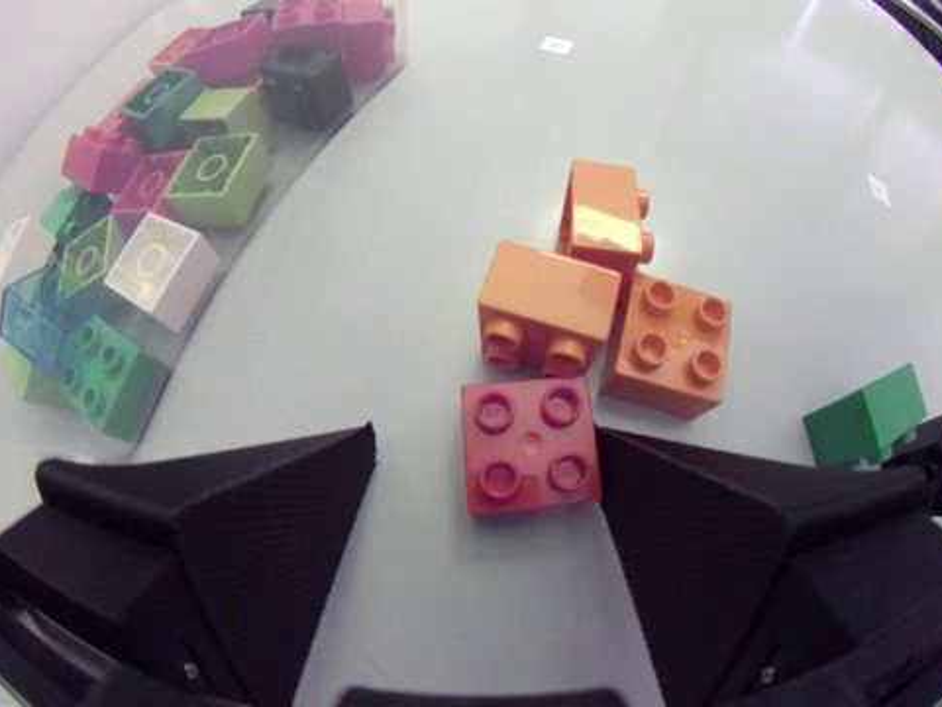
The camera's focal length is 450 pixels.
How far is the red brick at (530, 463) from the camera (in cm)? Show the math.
Real span ~ 3.0 cm
Endpoints: (522, 382), (535, 509)
Span in pixels = sqrt((535 - 522)**2 + (509 - 382)**2) = 128 px
Depth = focal length * real span / span in pixels = 450 * 3.0 / 128 = 10.5 cm
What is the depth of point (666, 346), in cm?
10.6
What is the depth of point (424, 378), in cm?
12.8
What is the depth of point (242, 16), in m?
0.091
